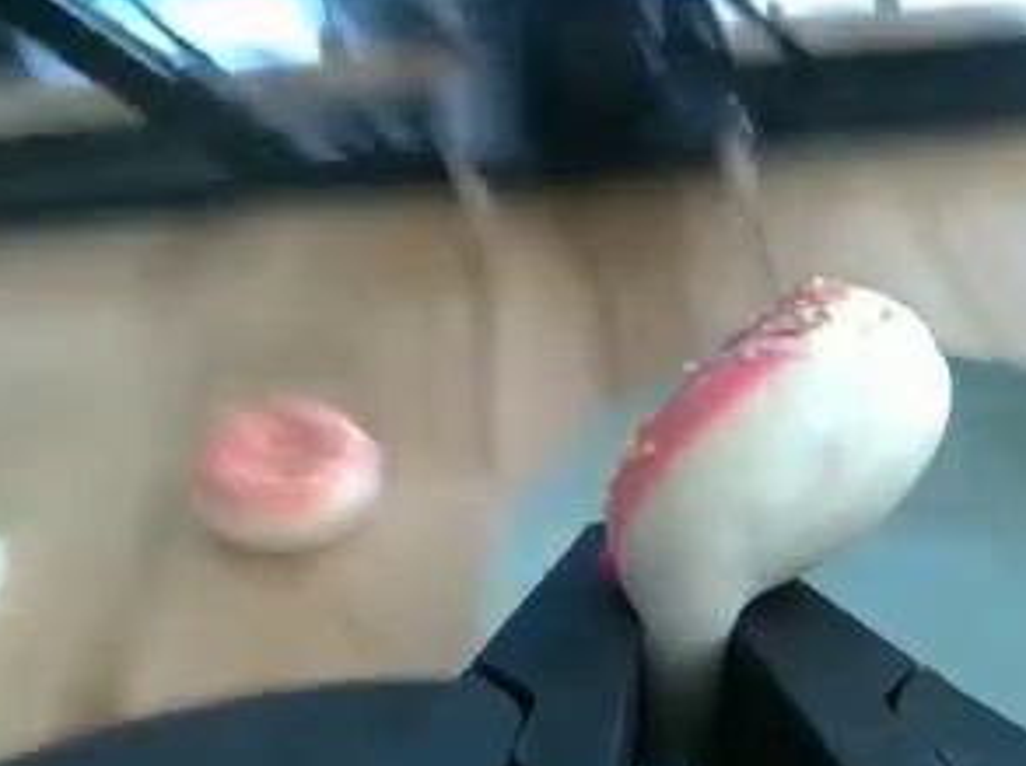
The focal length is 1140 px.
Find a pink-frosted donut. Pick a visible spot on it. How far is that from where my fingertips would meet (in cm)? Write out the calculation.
Where the fingertips would meet: at (670, 567), depth: about 10.9 cm
Pink-frosted donut: at (775, 456), depth: about 8.8 cm
Ahead = object depth - fingertip depth = 8.8 - 10.9 = -2.1 cm
Right of the fingertips: about 0.6 cm
Down from the fingertips: about -1.2 cm
Total distance = sqrt(ahead^2 + right^2 + down^2) = sqrt((-2.1)^2 + 0.6^2 + (-1.2)^2) = 2.5 cm
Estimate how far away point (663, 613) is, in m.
0.085
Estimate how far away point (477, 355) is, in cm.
36.7
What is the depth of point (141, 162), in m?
0.470
